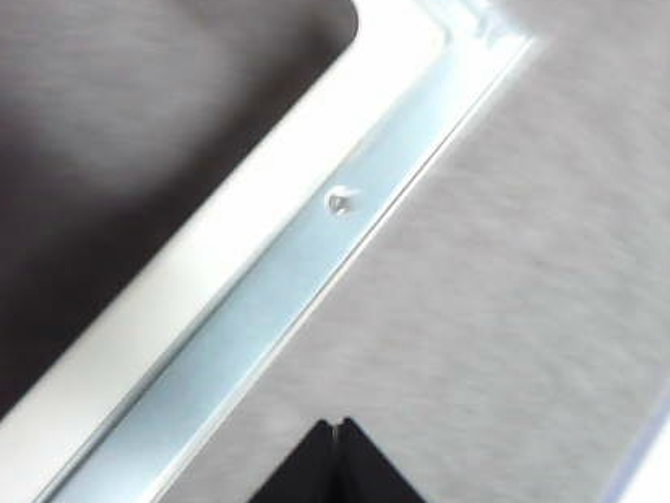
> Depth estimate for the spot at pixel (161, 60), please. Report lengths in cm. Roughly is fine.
From where the picture was taken, the spot at pixel (161, 60) is about 24 cm away.
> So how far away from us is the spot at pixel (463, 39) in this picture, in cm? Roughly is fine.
Relative to the camera, the spot at pixel (463, 39) sits at a depth of 23 cm.
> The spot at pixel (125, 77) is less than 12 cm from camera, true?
No.
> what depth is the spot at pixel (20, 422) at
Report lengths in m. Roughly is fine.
The distance between the lens and the spot at pixel (20, 422) is 0.18 m.
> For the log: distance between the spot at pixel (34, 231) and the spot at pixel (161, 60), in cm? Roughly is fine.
The direct distance between the spot at pixel (34, 231) and the spot at pixel (161, 60) works out to 7 cm.
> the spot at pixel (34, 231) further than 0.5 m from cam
No.
